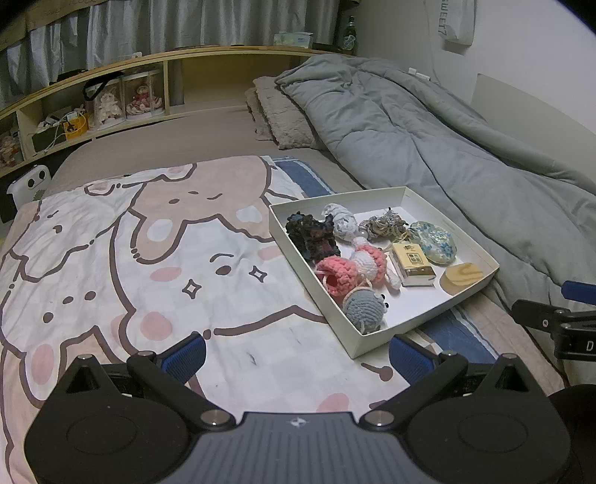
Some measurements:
Question: does the camera sit more than 630 mm from the cartoon-print blanket @ column 149, row 261
Answer: No.

Question: How far does the point at column 304, row 302 lie from the point of view of this shot? Tell me briefly.
Answer: I'd say 365 mm.

Question: Along the viewing direction, how far away is the point at column 397, row 169? Tell me briefly.
Answer: The camera is 567 mm from the point at column 397, row 169.

Question: Find the distance between the point at column 136, row 311 and the camera. Tell me briefly.
Answer: About 321 mm from the camera.

Question: I'd like to know which is nearer the camera: the point at column 284, row 266 or the point at column 354, row 382. Tell me briefly.
Answer: The closer one is the point at column 354, row 382.

Question: From this vantage point, how far off is the point at column 331, row 225? Tell me briefly.
Answer: Around 395 mm.

